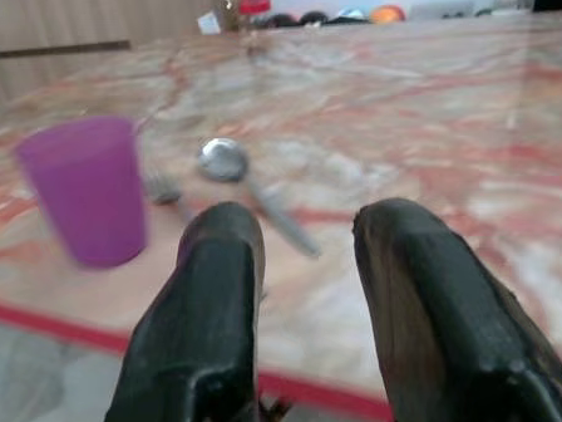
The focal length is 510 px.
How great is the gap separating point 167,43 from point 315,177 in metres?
0.79

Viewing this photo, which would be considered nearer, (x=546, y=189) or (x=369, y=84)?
(x=546, y=189)

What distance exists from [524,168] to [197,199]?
25.0 centimetres

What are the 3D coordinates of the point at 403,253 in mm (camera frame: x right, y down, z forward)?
(19, 7, 77)

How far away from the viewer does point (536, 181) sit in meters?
0.37

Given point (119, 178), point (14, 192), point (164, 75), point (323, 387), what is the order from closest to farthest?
point (323, 387)
point (119, 178)
point (14, 192)
point (164, 75)

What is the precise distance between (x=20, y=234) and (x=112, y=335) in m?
0.16

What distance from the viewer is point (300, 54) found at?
0.83 m

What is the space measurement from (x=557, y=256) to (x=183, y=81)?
23.66 inches

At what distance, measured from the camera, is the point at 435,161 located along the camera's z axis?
41.8cm

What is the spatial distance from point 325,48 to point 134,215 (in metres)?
0.63

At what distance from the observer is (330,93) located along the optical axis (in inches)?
24.46

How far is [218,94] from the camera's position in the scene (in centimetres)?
66.9

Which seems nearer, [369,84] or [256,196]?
[256,196]

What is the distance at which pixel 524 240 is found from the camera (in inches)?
12.14

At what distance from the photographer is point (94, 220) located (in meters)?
0.29

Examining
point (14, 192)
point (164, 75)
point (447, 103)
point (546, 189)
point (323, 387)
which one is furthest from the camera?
point (164, 75)

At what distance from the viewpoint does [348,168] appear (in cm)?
41.8

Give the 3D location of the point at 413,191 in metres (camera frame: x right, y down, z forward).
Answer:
(0.096, -0.013, 0.373)

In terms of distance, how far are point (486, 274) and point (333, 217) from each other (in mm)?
278

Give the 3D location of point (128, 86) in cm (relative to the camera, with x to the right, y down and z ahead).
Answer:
(-23.6, -19.3, 76.8)

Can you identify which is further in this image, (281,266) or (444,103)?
(444,103)

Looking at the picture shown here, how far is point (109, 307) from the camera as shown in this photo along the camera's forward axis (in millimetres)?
283
